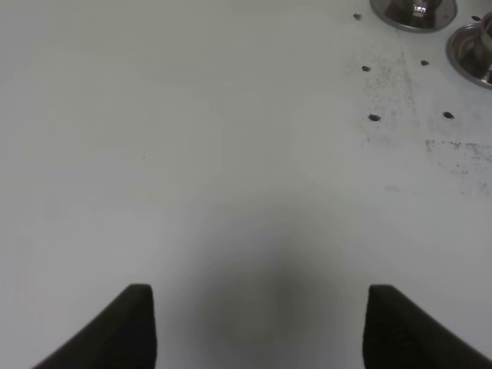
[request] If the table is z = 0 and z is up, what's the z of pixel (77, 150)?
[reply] 0.0 cm
